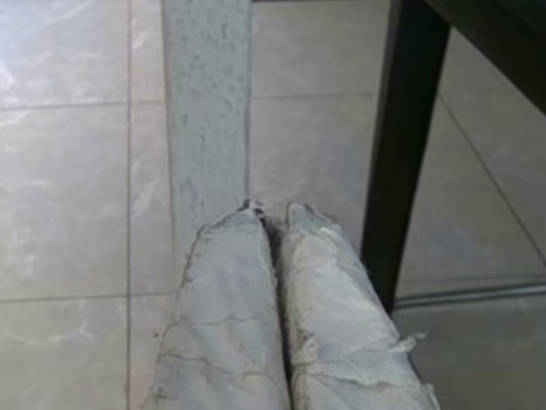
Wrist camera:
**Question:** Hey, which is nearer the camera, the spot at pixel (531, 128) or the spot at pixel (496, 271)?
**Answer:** the spot at pixel (496, 271)

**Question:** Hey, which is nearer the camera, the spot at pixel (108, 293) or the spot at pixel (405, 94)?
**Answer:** the spot at pixel (405, 94)

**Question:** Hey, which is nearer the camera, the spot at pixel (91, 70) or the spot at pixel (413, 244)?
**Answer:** the spot at pixel (413, 244)

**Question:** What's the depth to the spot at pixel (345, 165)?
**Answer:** 1.53 meters

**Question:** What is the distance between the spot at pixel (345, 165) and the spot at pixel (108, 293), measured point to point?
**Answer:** 0.51 meters

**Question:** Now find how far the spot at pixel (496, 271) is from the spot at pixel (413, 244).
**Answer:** 0.12 meters

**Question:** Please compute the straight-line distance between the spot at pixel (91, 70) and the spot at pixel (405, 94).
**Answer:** 1.16 meters

